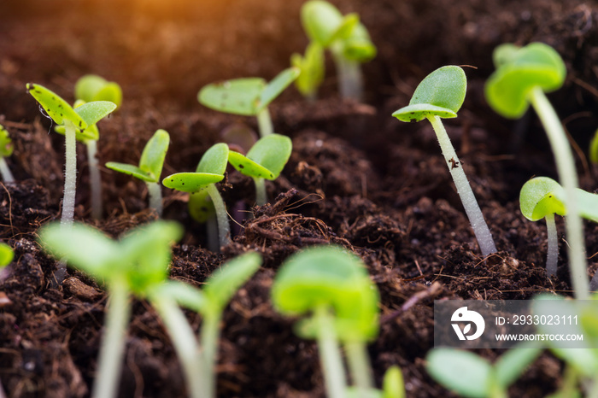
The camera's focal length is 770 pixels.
physical length of the seedling stem near [568, 187]: 4 cm.
real distance the green leaf near [82, 248] to the seedling stem near [568, 187]: 8 cm.
